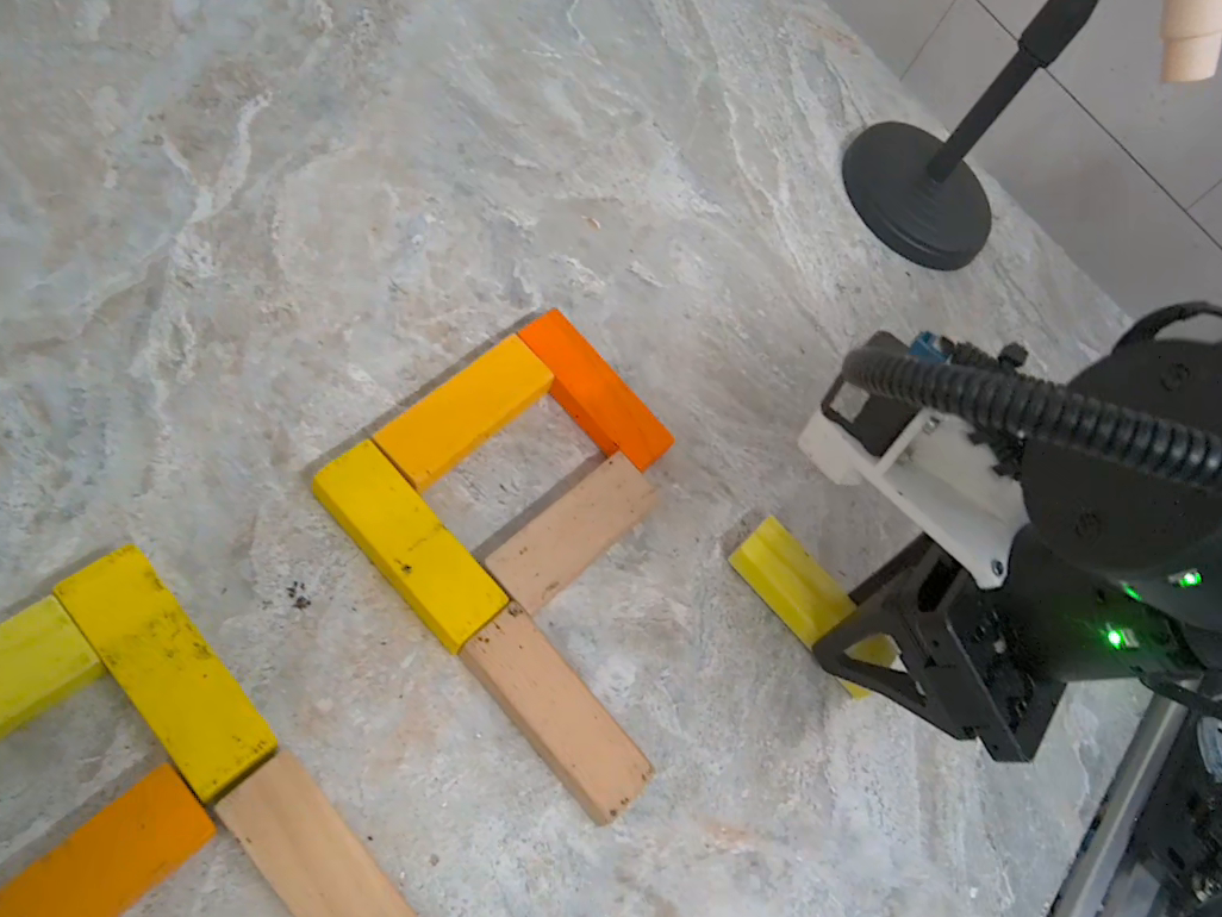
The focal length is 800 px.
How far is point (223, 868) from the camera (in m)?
0.273
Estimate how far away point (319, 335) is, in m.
0.366
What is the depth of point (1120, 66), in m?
0.576
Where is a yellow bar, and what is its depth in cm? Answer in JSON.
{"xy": [170, 674], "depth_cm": 27.9}
